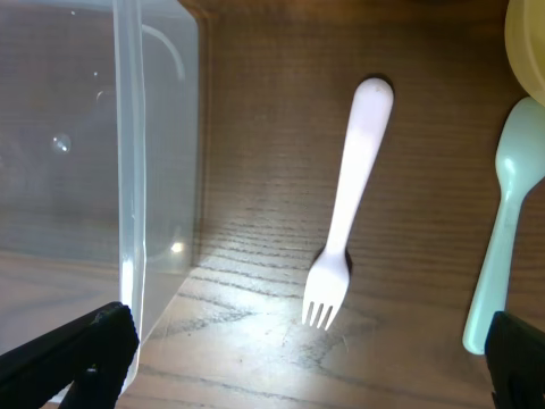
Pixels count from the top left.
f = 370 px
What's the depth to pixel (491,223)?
roughly 8.2 in
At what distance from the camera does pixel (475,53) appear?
roughly 7.5 in
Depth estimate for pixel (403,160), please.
roughly 8.2 in
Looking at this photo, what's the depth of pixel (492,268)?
roughly 8.3 in
